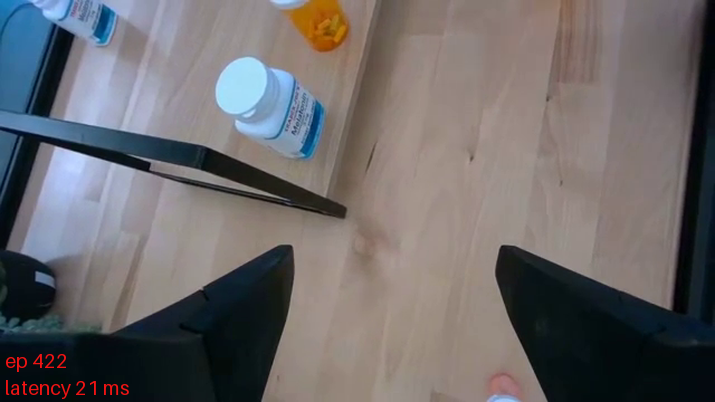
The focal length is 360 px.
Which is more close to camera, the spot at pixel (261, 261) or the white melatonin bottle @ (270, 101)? The nearer one is the spot at pixel (261, 261).
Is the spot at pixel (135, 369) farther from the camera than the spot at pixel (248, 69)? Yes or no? No
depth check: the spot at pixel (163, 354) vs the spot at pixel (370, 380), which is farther It's the spot at pixel (370, 380).
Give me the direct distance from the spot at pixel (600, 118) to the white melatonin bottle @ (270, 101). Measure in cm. I get 24.7 centimetres.
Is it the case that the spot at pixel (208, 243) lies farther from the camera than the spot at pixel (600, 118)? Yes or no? Yes
